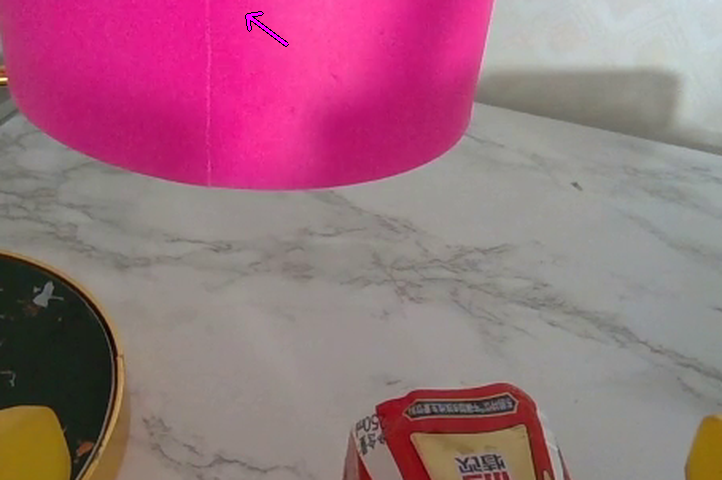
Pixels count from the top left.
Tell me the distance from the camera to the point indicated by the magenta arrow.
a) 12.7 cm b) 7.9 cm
b) 7.9 cm
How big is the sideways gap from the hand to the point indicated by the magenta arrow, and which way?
1.7 cm to the left
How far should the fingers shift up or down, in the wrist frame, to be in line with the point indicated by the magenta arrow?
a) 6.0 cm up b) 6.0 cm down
a) 6.0 cm up
